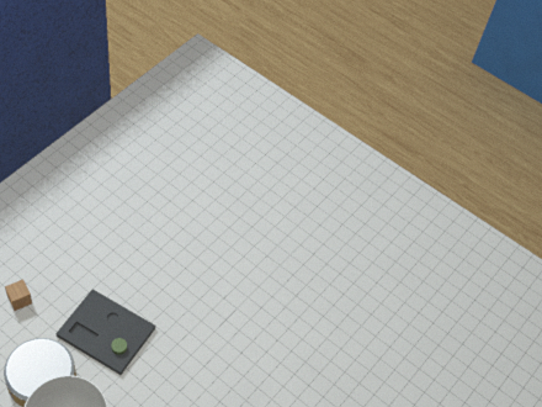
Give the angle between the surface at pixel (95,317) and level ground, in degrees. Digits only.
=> 0
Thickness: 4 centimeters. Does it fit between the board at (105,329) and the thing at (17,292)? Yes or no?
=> Yes.
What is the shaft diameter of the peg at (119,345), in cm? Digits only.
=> 2
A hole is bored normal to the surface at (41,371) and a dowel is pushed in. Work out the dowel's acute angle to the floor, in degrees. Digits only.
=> 90
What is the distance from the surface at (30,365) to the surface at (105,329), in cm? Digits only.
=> 11
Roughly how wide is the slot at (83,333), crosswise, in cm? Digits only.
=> 2
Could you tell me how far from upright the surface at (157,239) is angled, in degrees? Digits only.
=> 90
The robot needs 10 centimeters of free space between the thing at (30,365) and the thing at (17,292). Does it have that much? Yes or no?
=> No.
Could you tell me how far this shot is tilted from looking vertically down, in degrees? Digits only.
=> 37
